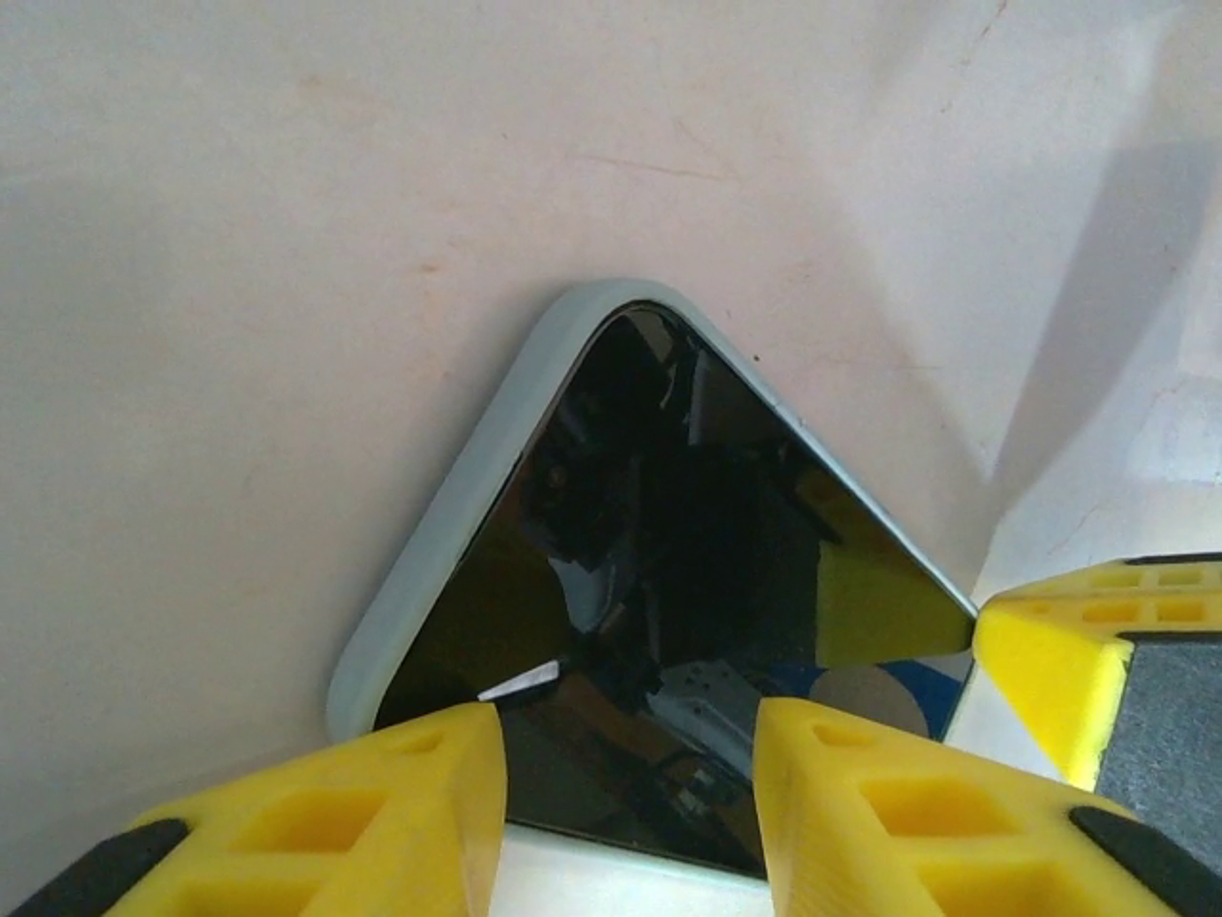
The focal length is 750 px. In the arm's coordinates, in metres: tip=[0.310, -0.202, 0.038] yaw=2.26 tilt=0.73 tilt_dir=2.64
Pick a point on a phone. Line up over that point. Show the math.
Phone: at (642, 554)
Where the gripper would land: (558, 693)
Offset right in the image ≈ 0.015 m
Offset up in the image ≈ 0.017 m
Image right, in the arm's axes = (cos(yaw), sin(yaw)) = (cos(2.26), sin(2.26)) = (-0.636, 0.772)
Image up, in the arm's axes = (-sin(yaw), cos(yaw)) = (-0.772, -0.636)
Move = offset right · image right + offset up · image up = 0.015 · (-0.636, 0.772) + 0.017 · (-0.772, -0.636) = (-0.023, 0.001) m
Target = tip + move = (0.310, -0.202) + (-0.023, 0.001) = (0.287, -0.201) m
Distance to move = √((-0.023)² + 0.001²) = 0.023 m
Lined up already (within 0.02 m)? 0.023 ≥ 0.02, so no
